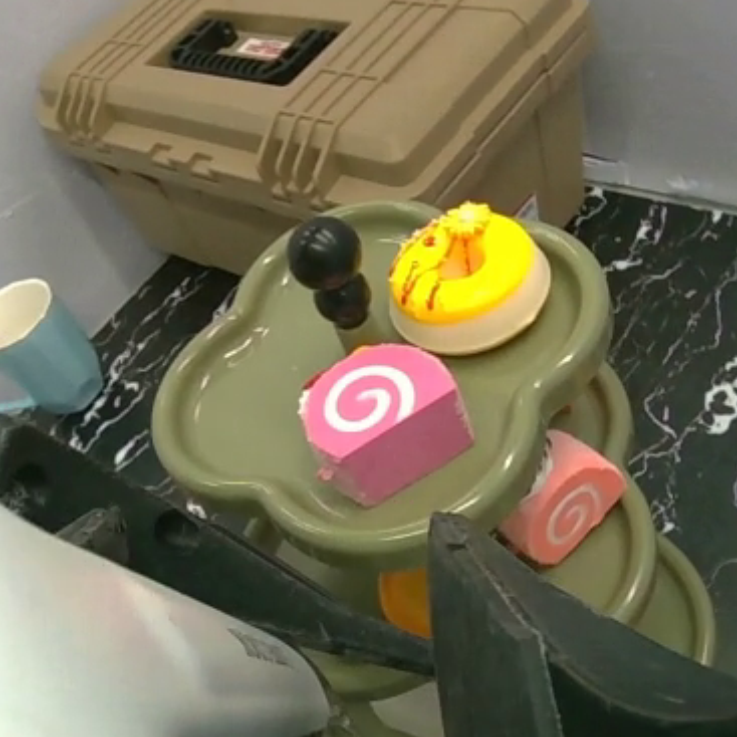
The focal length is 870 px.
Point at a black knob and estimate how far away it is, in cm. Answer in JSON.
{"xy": [322, 250], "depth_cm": 32.9}
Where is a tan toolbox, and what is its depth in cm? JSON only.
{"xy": [292, 87], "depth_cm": 60.5}
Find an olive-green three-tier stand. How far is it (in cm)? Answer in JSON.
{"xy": [535, 384], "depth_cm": 33.3}
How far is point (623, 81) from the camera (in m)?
0.705
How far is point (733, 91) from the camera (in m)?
0.647
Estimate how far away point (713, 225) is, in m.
0.691
